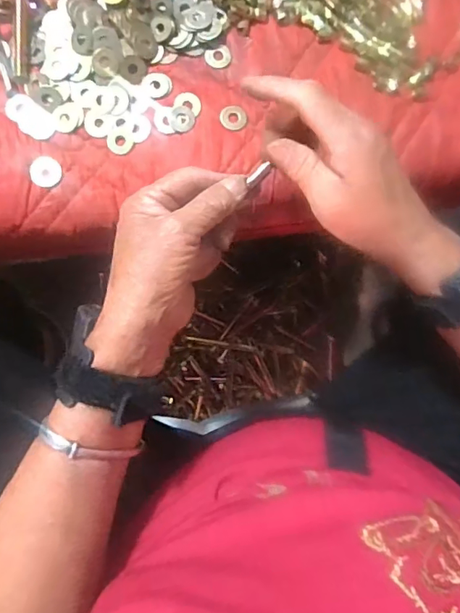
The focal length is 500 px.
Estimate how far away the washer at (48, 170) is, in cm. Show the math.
Edges: (28, 173), (63, 173)
True size ≈ 2.8 cm
Size in pixels = 63 - 28 = 35 px
Depth = focal length · true size / size in pixels = 500 · 2.8 / 35 = 40.0 cm
